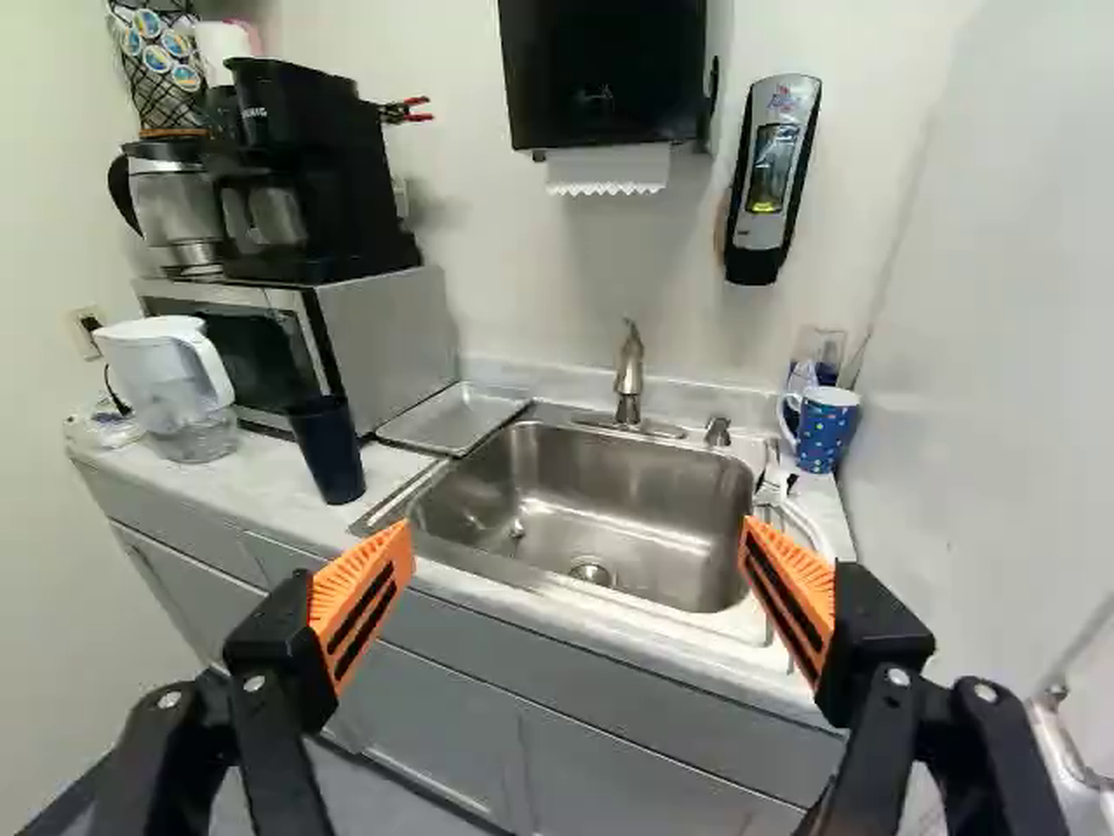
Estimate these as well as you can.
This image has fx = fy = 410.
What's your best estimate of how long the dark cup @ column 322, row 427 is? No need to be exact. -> approximately 0.17 meters
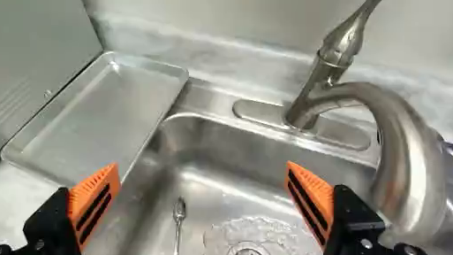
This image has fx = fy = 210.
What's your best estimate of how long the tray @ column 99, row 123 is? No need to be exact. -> approximately 0.31 meters
